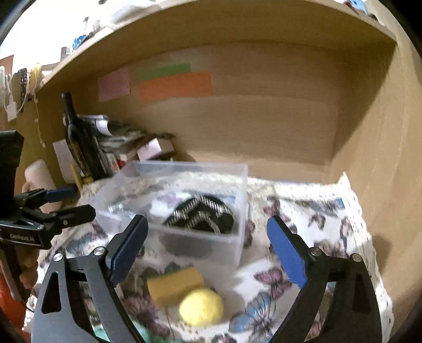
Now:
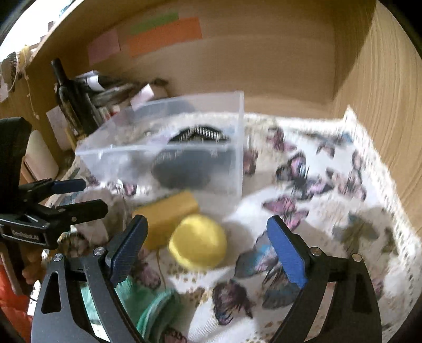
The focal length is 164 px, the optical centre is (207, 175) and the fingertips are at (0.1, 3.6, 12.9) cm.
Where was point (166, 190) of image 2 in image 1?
[172, 256]
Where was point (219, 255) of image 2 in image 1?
[216, 315]
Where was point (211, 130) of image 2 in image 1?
[214, 202]
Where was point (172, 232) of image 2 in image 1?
[181, 299]
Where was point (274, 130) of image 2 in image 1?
[272, 200]
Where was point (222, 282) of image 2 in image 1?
[218, 335]
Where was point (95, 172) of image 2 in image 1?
[103, 223]
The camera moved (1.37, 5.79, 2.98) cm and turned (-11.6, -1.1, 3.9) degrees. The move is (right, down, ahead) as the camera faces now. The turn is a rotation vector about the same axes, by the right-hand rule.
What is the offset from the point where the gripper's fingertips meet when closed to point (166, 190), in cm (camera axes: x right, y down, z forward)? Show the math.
Same point in image 1: (172, 256)
Lens distortion: too large to triangulate
Depth ≈ 21.3 cm
Right of the camera = (x - centre x) · depth / focal length = (166 - 207) · 21.3 / 164 = -5.3 cm
Down from the camera = (y - centre y) · depth / focal length = (190 - 175) · 21.3 / 164 = 1.9 cm
Offset = (right, down, depth) - fingertips = (-5.3, 1.9, 21.3) - (0.1, 3.6, 12.9) = (-5.4, -1.7, 8.4) cm
Is that point where the fingertips would close? no
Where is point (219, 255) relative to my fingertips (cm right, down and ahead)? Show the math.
Same point in image 1: (216, 315)
Lens distortion: too large to triangulate
Depth ≈ 12.0 cm
Right of the camera ≈ 0.9 cm
Down from the camera ≈ 6.5 cm
Offset = (right, down, depth) - fingertips = (0.9, 6.5, 12.0) - (0.1, 3.6, 12.9) = (0.8, 2.9, -0.9) cm
Is that point where the fingertips would close? no
